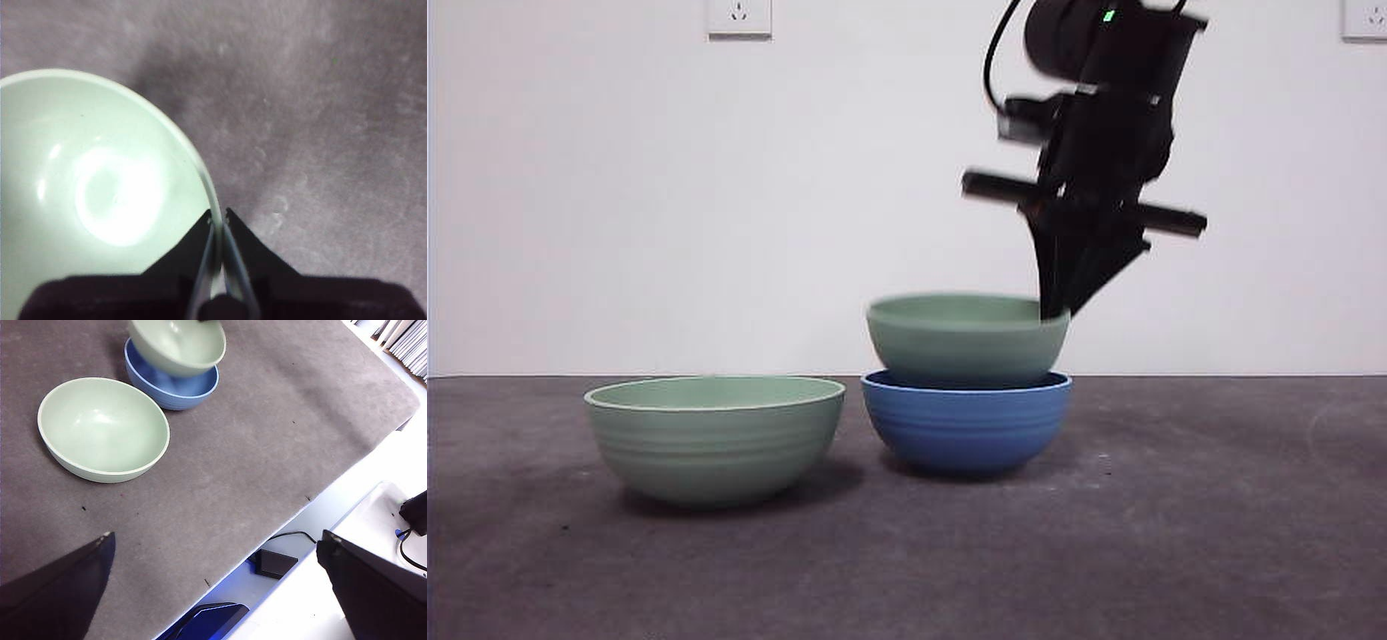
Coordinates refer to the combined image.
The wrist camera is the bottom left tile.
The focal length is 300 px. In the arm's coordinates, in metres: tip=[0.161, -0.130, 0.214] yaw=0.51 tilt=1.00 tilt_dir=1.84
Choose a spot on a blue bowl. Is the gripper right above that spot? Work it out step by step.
Blue bowl: pixel (191, 386)
Where the gripper would land: (142, 624)
Error right in the picture ≈ 0.026 m
Error up in the picture ≈ 0.349 m
Picture right, in the arm's axes = (cos(yaw), sin(yaw)) = (cos(0.51), sin(0.51)) = (0.873, 0.488)
Picture up, in the arm's axes = (-sin(yaw), cos(yaw)) = (-0.488, 0.873)
Move = error right * picture right + error up * picture up = 0.026 * (0.873, 0.488) + 0.349 * (-0.488, 0.873) = (-0.148, 0.317) m
New position = tip + move = (0.161, -0.130) + (-0.148, 0.317) = (0.013, 0.187) m
Distance to move = sqrt((-0.148)^2 + 0.317^2) = 0.350 m
Lined up (within 0.02 m)? 0.350 >= 0.02, so no
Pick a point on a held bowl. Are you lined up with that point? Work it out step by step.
Held bowl: pixel (177, 343)
Where the gripper would land: (142, 624)
Error right in the picture ≈ -0.009 m (measured parallel to the ground, though from here the point appears right of the landing spot)
Error up in the picture ≈ 0.397 m
Picture right, in the arm's axes = (cos(yaw), sin(yaw)) = (cos(0.51), sin(0.51)) = (0.873, 0.488)
Picture up, in the arm's axes = (-sin(yaw), cos(yaw)) = (-0.488, 0.873)
Move = error right * picture right + error up * picture up = -0.009 * (0.873, 0.488) + 0.397 * (-0.488, 0.873) = (-0.202, 0.342) m
New position = tip + move = (0.161, -0.130) + (-0.202, 0.342) = (-0.041, 0.212) m
Distance to move = sqrt((-0.202)^2 + 0.342^2) = 0.397 m
Lined up (within 0.02 m)? 0.397 >= 0.02, so no
